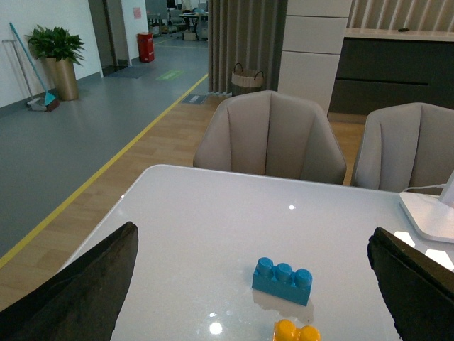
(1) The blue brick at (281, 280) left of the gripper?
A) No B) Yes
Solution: A)
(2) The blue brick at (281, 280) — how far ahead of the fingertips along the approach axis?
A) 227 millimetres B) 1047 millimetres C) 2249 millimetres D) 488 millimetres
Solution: A)
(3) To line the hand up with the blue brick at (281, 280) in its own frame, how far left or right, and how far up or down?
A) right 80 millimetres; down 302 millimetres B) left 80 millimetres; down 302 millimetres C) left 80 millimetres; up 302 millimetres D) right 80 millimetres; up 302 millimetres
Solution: A)
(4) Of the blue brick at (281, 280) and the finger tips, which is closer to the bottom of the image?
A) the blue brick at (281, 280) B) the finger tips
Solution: A)
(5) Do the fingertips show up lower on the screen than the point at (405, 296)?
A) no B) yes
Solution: A)
